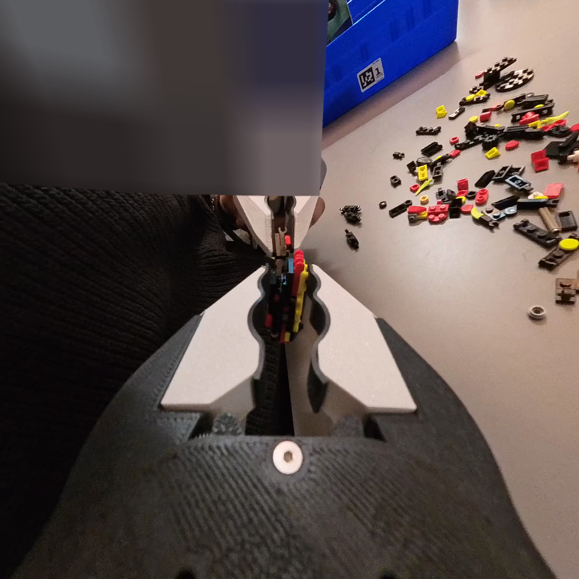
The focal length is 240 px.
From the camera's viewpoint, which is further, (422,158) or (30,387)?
(422,158)

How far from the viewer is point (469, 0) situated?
1.440ft

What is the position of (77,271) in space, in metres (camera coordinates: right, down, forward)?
(-0.114, -0.010, 0.131)

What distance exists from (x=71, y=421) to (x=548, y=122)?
1.339 feet

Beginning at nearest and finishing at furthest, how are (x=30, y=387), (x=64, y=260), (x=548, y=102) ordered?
(x=30, y=387)
(x=64, y=260)
(x=548, y=102)

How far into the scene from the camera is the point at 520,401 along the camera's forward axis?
0.13 meters

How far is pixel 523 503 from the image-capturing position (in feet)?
0.38

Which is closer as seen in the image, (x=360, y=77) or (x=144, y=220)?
(x=144, y=220)

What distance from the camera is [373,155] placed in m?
0.34

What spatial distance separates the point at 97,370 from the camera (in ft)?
0.43

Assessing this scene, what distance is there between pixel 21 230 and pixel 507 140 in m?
0.37

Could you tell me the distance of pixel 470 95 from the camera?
284mm

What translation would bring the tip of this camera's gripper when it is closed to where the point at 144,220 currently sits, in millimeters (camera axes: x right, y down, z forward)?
(-109, -38, 31)

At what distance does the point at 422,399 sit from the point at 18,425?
0.16 m

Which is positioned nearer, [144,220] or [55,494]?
[55,494]

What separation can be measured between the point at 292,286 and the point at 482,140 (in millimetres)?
257

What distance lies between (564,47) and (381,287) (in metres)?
0.33

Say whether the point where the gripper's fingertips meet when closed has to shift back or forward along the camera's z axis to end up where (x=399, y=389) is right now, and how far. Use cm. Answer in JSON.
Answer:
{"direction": "back", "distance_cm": 8.5}

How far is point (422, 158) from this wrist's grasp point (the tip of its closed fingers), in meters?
0.23

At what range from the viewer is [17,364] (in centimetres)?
10.4

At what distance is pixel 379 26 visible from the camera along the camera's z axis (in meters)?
0.36

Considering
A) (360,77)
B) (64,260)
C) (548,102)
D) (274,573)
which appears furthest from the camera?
(360,77)

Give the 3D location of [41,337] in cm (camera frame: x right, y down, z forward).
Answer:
(-11.4, 2.2, 11.2)

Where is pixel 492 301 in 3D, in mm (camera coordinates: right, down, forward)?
(139, 8, 166)

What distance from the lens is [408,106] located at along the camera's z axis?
354 millimetres

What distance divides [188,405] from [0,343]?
0.329ft

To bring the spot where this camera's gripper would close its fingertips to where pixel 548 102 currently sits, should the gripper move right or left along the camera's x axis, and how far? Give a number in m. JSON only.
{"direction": "right", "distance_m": 0.238}
